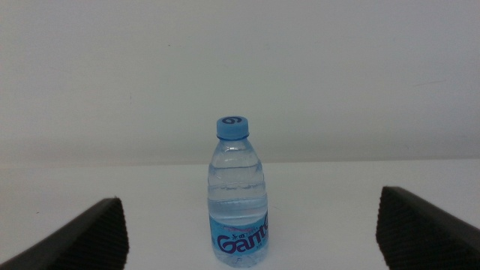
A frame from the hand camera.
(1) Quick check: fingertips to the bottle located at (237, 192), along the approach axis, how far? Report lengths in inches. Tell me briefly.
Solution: That'd be 7.6 inches.
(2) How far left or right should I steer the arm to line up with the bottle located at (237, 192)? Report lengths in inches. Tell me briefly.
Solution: 0.4 inches left.
